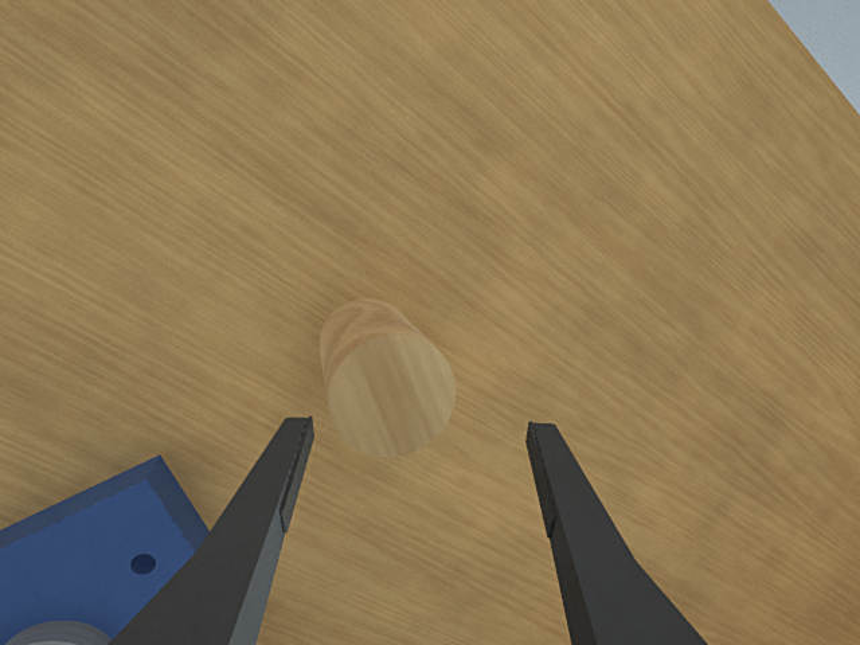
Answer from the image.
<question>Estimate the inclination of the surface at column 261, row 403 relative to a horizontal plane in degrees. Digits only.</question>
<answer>0</answer>
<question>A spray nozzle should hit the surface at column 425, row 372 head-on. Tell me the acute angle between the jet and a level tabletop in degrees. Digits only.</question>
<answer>90</answer>
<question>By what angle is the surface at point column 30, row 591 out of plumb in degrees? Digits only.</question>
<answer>90</answer>
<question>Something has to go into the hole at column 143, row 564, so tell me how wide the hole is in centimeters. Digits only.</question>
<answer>0.9</answer>
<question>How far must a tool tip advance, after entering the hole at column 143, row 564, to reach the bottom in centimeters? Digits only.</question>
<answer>0.6</answer>
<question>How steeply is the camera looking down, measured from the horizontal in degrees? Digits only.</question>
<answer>71</answer>
